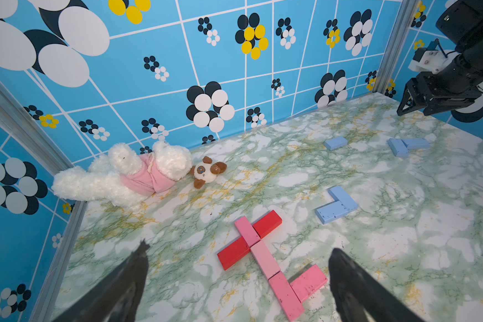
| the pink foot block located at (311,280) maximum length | 2.3 in |
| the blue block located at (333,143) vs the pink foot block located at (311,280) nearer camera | the pink foot block |
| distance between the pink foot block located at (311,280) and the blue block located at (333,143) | 14.9 in |
